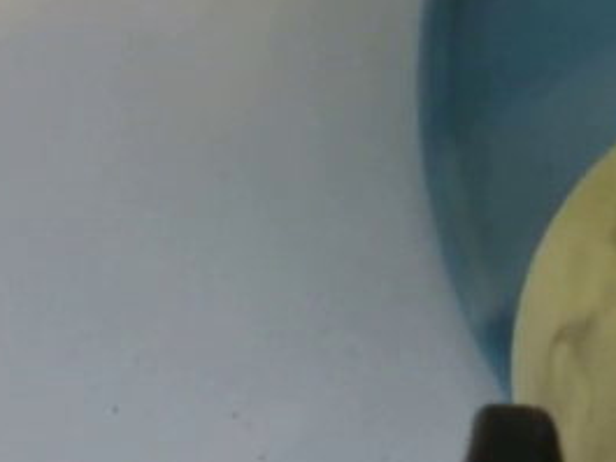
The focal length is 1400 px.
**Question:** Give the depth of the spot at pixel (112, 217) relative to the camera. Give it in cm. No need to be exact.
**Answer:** 26 centimeters

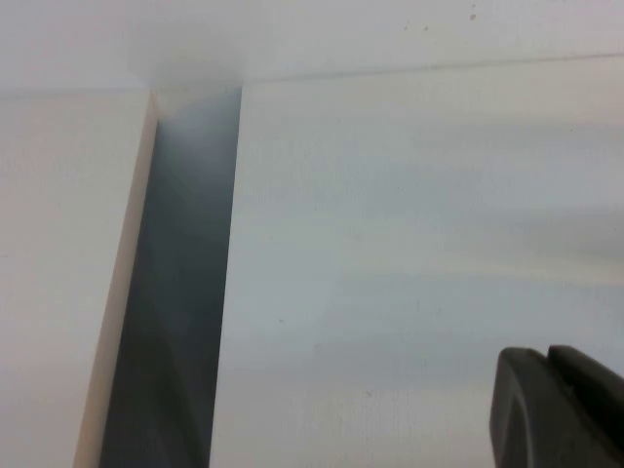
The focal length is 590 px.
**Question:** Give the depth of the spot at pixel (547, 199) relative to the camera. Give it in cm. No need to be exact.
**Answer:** 41 centimeters

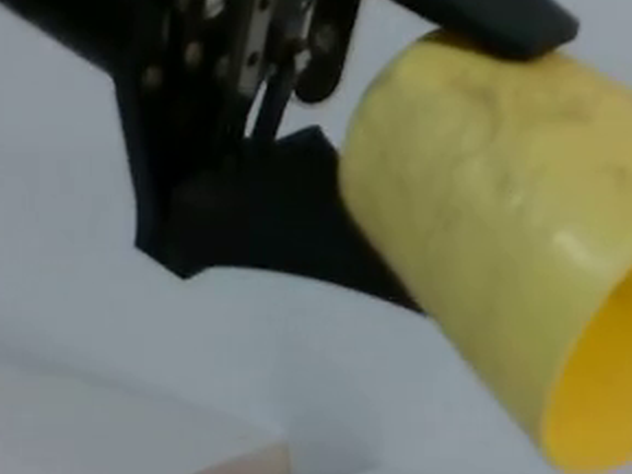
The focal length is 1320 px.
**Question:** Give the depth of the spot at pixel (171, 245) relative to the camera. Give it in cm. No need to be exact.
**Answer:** 34 centimeters

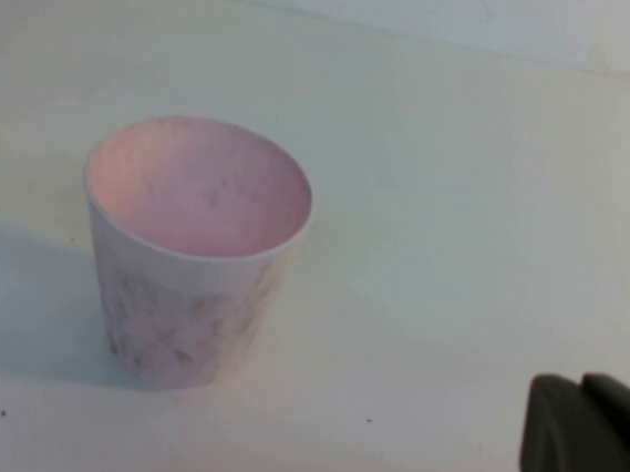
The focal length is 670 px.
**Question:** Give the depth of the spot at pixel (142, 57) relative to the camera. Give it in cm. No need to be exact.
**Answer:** 42 centimeters

